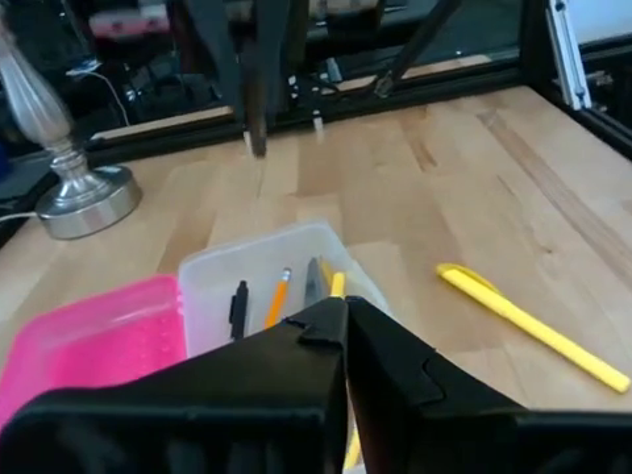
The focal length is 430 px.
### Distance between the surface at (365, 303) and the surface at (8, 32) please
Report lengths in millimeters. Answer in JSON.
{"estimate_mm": 514}

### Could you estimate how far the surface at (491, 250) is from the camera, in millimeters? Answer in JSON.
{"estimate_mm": 358}

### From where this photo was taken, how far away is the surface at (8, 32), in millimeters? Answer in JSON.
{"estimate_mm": 421}

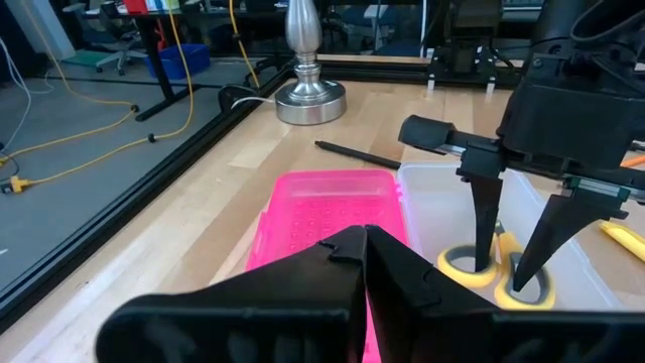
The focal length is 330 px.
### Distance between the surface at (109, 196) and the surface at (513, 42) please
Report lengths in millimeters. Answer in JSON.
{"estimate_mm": 2179}

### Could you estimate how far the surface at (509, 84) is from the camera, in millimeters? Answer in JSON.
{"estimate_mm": 611}

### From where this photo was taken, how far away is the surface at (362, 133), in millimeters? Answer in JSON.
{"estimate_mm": 521}

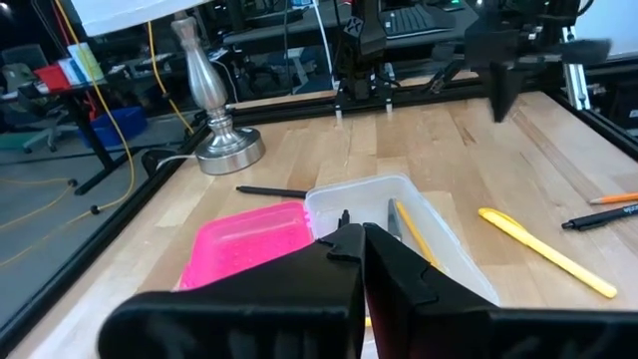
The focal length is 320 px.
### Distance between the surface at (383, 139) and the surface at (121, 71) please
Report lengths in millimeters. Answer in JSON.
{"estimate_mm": 2193}

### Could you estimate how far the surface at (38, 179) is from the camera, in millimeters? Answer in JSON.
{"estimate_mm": 3098}

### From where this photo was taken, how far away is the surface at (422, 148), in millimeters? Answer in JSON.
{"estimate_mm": 541}

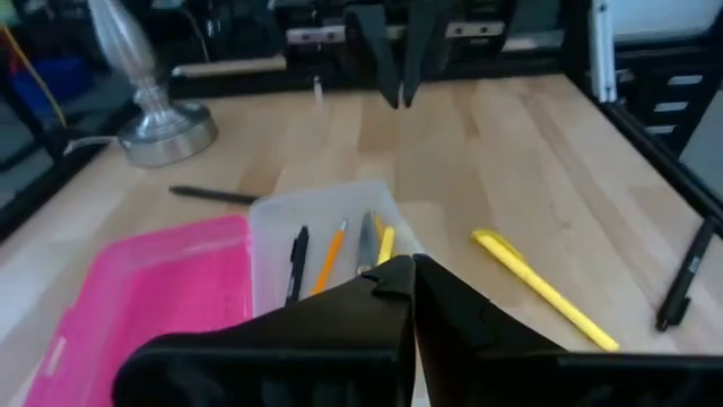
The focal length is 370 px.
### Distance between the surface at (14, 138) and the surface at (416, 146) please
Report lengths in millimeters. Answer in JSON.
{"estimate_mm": 3609}

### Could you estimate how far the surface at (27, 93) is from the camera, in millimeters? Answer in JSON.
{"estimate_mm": 2726}

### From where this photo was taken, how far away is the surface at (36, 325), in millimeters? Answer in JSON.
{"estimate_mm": 307}

